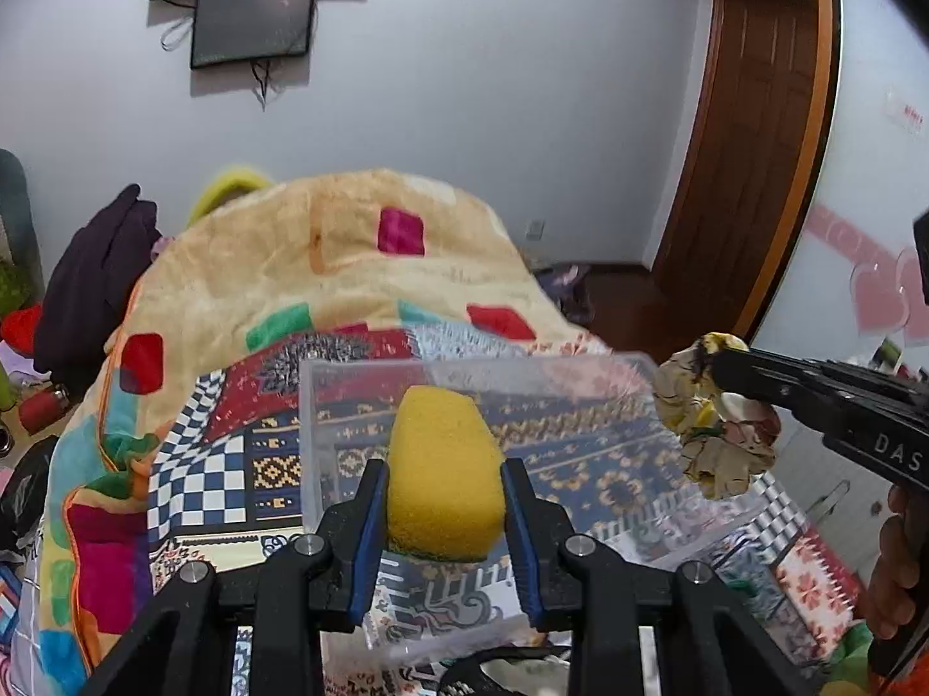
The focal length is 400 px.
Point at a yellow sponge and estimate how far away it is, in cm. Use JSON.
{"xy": [445, 474], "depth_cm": 10.8}
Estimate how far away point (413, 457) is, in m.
0.112
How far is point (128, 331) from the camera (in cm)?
44.1
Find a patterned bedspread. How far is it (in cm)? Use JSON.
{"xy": [203, 471], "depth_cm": 22.2}
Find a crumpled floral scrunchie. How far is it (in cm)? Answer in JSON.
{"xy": [713, 432], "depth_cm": 14.8}
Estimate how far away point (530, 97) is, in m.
1.292
